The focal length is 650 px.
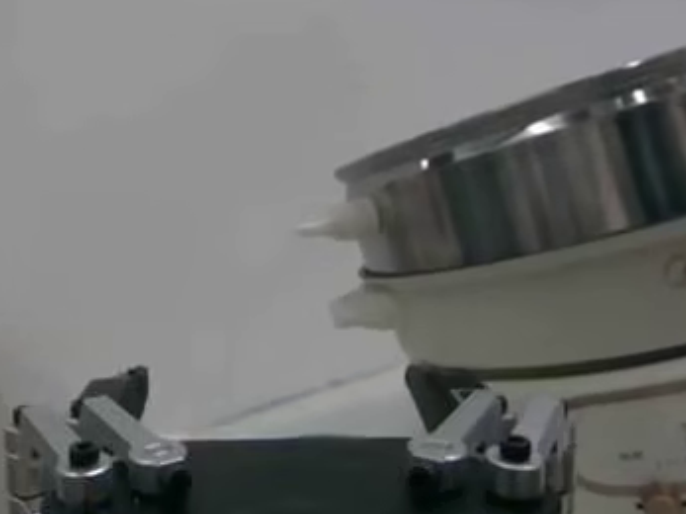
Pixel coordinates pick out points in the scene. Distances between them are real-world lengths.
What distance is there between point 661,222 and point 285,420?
0.485 m

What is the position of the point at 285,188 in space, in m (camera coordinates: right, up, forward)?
(-0.069, 0.080, 0.759)

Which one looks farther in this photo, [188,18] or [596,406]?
[188,18]

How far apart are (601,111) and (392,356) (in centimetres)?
51.6

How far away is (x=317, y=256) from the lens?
0.771m

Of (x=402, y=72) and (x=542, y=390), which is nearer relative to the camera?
(x=542, y=390)

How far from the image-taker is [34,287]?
717mm

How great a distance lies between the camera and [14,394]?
28.40 inches

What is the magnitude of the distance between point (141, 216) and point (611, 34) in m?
0.599

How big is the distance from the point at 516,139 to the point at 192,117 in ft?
1.613

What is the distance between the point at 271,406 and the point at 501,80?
47.1 centimetres

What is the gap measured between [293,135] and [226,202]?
11.1 cm

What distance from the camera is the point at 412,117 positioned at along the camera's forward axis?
2.559 ft

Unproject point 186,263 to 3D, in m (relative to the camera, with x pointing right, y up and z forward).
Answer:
(-0.184, -0.008, 0.745)

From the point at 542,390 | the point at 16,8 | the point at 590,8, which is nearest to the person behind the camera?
the point at 542,390

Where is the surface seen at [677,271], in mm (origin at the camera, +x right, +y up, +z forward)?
(151, -6, 323)

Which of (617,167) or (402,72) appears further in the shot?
(402,72)

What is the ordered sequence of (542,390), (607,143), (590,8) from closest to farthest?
(607,143) < (542,390) < (590,8)

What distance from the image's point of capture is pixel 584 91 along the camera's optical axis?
1.045 ft

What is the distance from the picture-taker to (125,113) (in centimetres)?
72.0

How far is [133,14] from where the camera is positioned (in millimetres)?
713

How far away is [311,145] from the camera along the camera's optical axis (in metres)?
0.761

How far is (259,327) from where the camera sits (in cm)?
76.6
